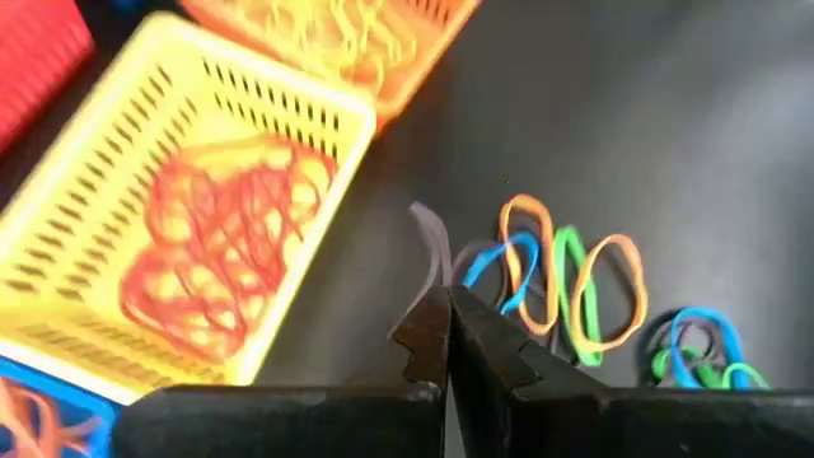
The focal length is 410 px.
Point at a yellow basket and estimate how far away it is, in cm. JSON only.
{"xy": [291, 93], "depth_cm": 19.9}
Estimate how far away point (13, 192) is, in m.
0.219
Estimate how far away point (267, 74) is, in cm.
19.3
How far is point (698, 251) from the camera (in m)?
0.258
